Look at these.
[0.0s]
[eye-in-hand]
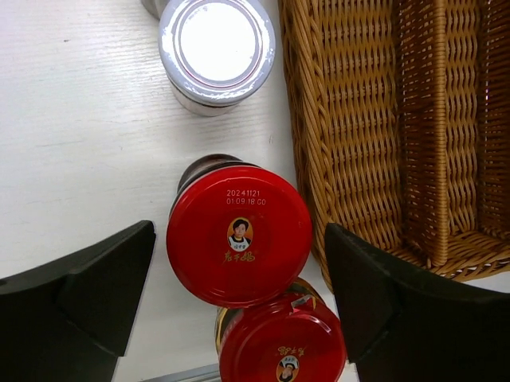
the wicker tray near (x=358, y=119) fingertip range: 17.8 cm.
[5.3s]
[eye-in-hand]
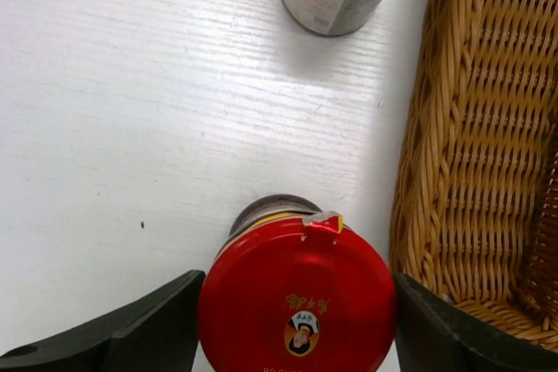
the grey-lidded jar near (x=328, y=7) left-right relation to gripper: Right.
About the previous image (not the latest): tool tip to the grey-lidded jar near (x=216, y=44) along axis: 7.8 cm.
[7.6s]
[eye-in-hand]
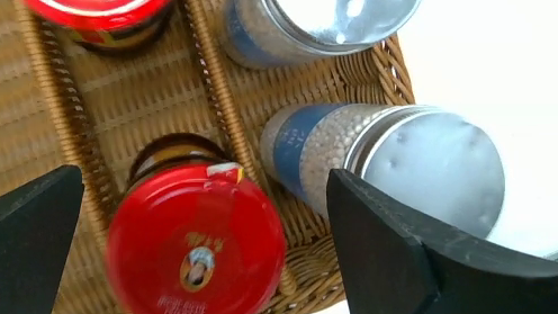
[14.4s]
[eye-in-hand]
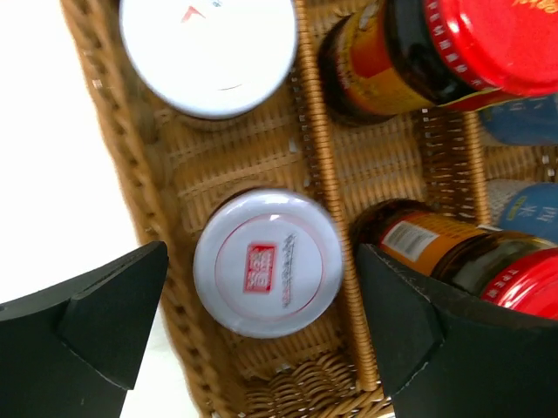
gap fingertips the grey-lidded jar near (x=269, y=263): 1.3 cm.
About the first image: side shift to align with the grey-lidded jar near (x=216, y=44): 1.2 cm to the left.
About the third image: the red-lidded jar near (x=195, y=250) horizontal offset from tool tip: 0.3 cm to the left.
